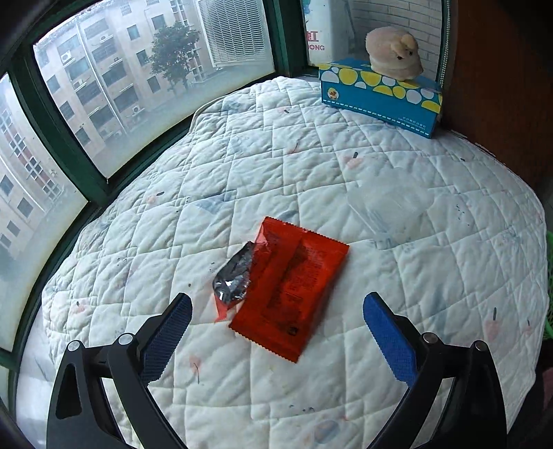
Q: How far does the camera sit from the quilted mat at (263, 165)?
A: 28.1cm
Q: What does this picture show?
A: A black two-fingered gripper reaches towards an opened red wrapper, with a clear plastic item and a blue patterned box topped by a small plush toy further back.
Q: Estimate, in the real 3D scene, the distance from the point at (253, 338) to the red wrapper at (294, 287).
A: 5.7cm
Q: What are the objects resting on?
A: They are on a white quilted cover with small faint markings, next to a window.
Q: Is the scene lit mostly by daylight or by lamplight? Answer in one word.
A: Daylight
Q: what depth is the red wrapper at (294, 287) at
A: 18.0cm
